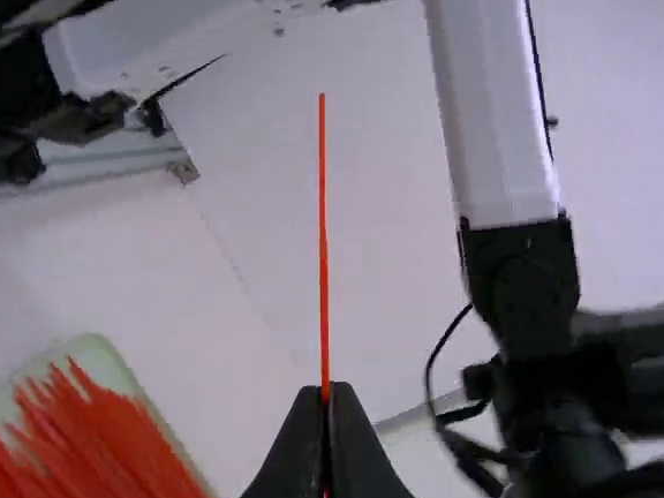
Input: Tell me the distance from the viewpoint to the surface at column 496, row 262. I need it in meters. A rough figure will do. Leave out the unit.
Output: 0.25
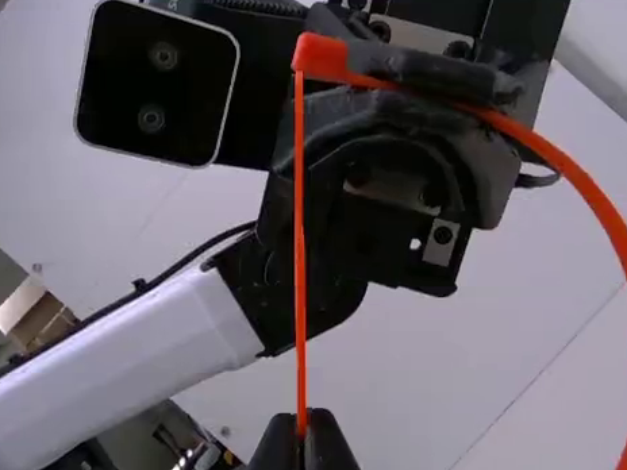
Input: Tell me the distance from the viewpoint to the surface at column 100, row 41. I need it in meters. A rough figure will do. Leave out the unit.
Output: 0.15
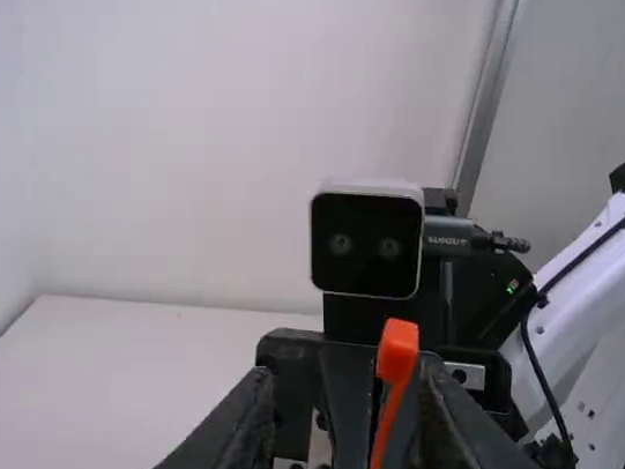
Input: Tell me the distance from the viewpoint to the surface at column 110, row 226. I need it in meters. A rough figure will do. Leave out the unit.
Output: 0.88
